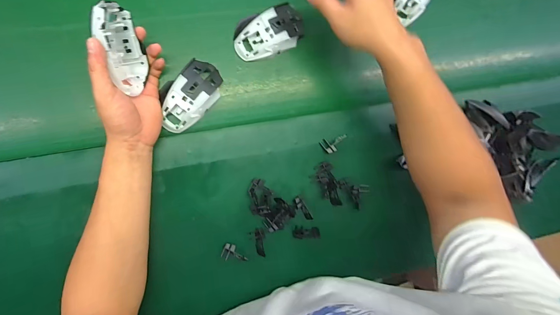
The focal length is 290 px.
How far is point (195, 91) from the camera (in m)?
0.420
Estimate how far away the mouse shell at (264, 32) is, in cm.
45.8
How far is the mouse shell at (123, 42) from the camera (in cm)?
37.2
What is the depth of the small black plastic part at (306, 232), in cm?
47.1
